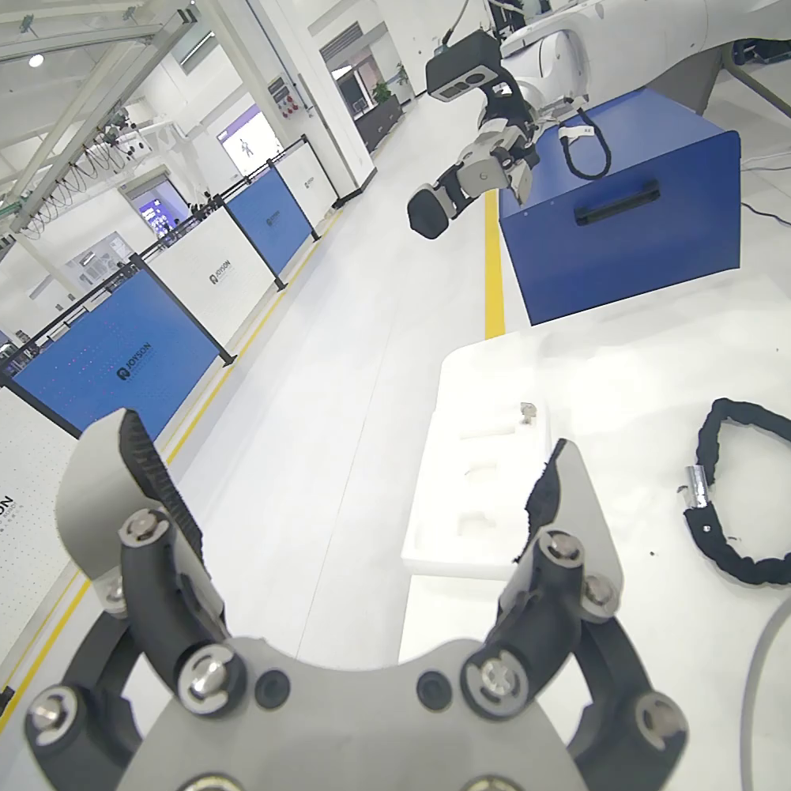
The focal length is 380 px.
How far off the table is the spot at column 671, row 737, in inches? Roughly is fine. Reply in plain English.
It's 16 in up.
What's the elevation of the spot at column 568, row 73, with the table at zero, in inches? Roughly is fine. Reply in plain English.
Its height is 17 in.
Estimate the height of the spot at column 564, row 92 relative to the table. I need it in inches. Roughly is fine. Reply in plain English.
It's 16 in up.
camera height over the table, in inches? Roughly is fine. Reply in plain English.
It's 20 in up.
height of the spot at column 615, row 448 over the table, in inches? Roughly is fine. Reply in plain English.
Its height is 0 in.
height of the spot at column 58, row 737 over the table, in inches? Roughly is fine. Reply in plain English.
Its height is 18 in.
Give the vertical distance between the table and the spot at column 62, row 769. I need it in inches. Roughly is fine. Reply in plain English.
It's 18 in up.
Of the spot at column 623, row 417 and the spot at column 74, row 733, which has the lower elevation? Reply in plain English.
It's the spot at column 623, row 417.
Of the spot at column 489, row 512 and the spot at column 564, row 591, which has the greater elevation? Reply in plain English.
The spot at column 564, row 591 is higher.
